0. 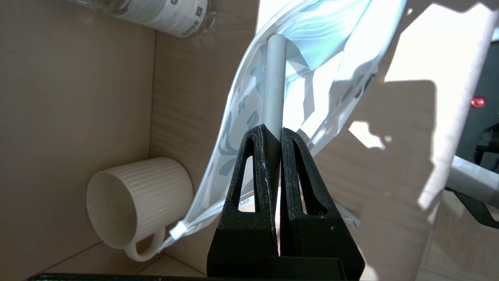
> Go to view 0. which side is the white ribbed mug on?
left
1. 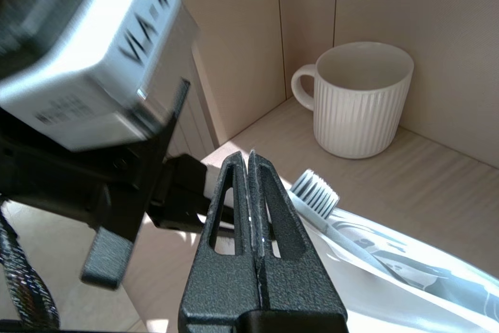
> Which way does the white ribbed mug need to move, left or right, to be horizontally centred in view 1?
left
